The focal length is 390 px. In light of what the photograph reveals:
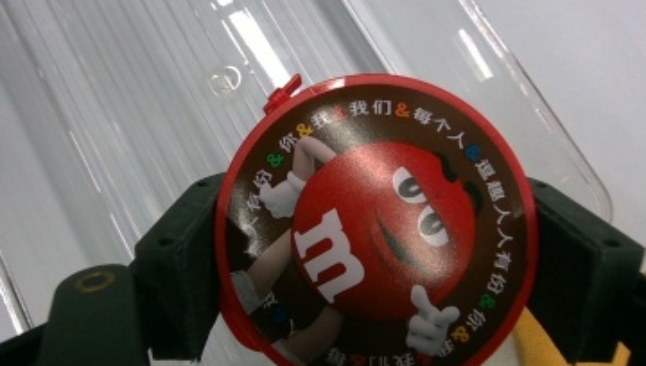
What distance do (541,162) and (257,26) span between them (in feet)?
0.519

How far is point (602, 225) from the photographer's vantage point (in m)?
0.067

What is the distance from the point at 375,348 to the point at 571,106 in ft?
0.617

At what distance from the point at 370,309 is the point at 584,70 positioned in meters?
0.203

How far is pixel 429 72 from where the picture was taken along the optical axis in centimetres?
19.6

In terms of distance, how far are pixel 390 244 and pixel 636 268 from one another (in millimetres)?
39

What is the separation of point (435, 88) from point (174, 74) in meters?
0.157

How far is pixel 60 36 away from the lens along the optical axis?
7.56 inches

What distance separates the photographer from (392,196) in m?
0.067

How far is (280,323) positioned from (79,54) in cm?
18.8

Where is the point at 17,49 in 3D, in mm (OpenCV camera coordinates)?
(-149, -65, 190)

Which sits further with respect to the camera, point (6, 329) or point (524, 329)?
point (6, 329)

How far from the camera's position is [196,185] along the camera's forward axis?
0.085 m

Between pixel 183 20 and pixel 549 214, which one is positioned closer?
pixel 549 214

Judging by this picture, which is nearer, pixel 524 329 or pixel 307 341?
pixel 307 341

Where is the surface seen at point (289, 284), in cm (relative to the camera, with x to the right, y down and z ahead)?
(-0.6, 1.7, 6.8)

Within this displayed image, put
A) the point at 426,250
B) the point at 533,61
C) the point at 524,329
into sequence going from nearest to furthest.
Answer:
the point at 426,250
the point at 524,329
the point at 533,61

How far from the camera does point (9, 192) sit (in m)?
0.180

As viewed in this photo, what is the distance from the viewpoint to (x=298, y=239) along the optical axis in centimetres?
6.7

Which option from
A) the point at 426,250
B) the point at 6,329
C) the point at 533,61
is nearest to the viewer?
the point at 426,250

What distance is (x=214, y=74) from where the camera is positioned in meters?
0.192

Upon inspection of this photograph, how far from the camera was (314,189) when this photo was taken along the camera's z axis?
0.067 metres

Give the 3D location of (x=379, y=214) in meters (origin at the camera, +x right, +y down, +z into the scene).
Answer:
(0.010, 0.005, 0.066)
